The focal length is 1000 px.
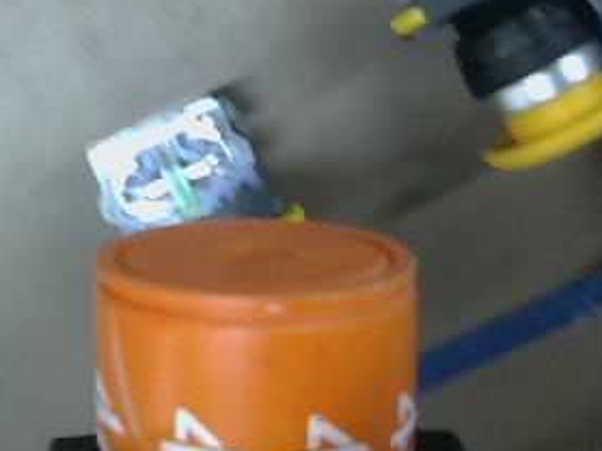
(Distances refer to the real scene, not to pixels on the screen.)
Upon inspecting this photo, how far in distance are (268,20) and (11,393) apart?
0.12m

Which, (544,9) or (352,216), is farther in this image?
(352,216)

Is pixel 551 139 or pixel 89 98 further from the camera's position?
pixel 89 98

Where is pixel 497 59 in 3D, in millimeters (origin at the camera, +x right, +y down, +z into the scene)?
(42, -36, 219)

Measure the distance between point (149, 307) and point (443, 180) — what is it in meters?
0.14

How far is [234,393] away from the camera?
128 millimetres

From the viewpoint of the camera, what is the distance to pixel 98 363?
143mm

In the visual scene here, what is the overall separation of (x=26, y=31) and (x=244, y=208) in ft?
0.24

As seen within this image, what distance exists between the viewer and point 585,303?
263 millimetres

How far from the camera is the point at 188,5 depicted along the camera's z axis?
24.3 centimetres

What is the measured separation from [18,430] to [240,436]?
0.15m

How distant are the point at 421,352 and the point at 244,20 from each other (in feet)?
0.31

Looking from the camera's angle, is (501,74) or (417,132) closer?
(501,74)

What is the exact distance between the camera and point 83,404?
0.869 feet

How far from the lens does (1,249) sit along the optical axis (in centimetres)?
25.5

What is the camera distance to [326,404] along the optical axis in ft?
0.43

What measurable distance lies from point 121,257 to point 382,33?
12.4 cm

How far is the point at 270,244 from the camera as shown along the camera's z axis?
15.2 centimetres

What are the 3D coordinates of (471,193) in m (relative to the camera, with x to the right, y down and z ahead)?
(0.042, -0.008, 0.256)

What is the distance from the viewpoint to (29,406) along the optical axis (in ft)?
0.87

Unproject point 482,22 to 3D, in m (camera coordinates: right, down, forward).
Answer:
(0.039, -0.044, 0.219)
